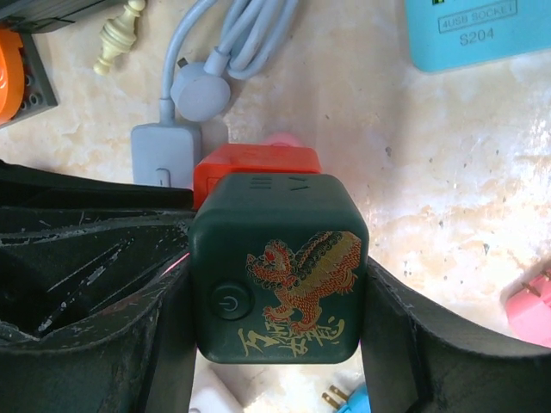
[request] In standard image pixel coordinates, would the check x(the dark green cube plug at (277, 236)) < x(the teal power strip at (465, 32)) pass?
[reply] Yes.
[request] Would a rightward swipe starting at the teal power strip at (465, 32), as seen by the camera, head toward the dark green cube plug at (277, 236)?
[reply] No.
